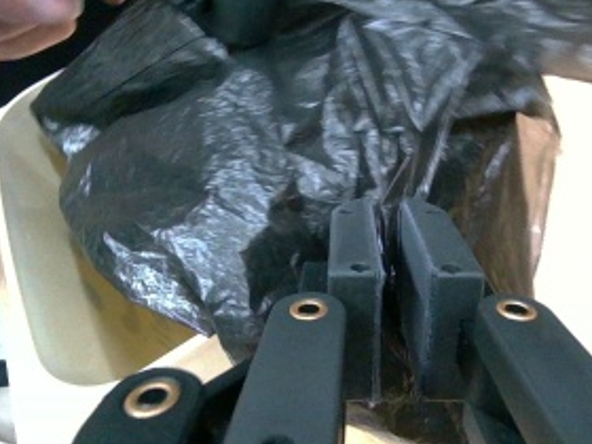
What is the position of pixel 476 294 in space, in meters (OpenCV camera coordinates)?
(0.030, 0.012, 0.074)

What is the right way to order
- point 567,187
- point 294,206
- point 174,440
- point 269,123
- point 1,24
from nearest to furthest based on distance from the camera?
point 174,440
point 294,206
point 269,123
point 1,24
point 567,187

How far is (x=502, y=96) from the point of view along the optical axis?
139 mm

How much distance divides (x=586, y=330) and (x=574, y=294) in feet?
0.065

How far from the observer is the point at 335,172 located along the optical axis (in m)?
0.123

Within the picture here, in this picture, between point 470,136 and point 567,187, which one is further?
point 567,187

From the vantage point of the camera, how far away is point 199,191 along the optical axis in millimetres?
131

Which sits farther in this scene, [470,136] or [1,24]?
[1,24]

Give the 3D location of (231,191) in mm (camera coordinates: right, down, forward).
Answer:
(-17, -8, 127)

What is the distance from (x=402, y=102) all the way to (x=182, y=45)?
0.278ft

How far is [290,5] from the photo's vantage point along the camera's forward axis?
0.483ft

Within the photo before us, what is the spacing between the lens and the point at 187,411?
0.056 metres

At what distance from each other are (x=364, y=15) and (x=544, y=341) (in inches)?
5.29

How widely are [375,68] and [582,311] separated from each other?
0.170 metres

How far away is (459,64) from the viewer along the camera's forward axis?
0.143m

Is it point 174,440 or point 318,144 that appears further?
point 318,144

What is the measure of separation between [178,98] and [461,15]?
105 mm

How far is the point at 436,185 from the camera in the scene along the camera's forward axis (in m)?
0.123

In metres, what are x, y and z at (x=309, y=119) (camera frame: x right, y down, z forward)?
(0.004, -0.031, 0.138)

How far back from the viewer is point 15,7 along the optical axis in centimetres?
14.4

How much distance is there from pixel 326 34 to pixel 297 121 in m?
0.040

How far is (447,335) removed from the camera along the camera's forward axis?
0.254 feet

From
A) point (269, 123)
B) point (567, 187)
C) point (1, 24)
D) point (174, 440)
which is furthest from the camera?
point (567, 187)
